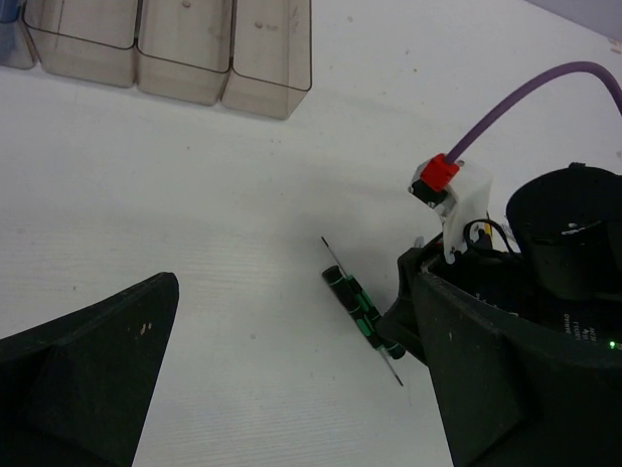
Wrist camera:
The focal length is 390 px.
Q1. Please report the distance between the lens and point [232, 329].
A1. 35.4 centimetres

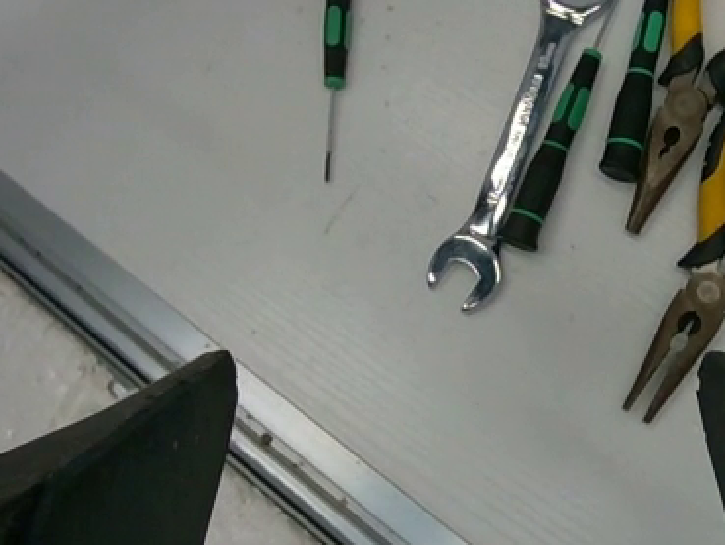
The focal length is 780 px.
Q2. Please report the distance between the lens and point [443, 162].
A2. 36.8 centimetres

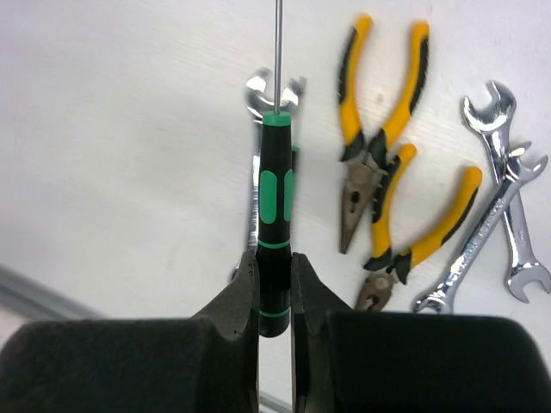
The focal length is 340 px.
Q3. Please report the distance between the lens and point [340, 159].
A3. 24.5 centimetres

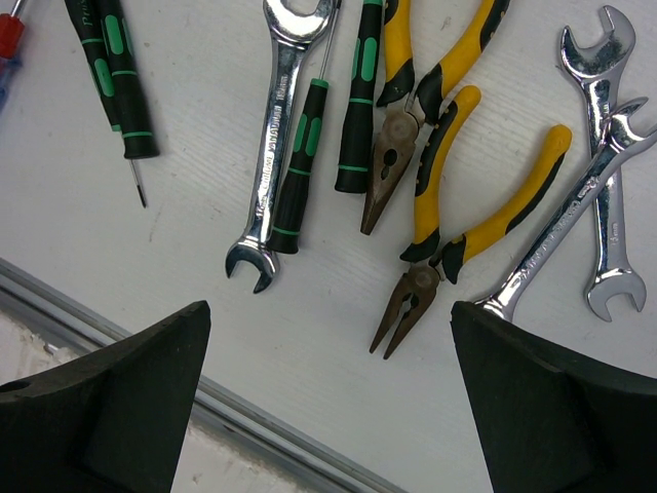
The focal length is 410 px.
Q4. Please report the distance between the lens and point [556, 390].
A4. 7.9 centimetres

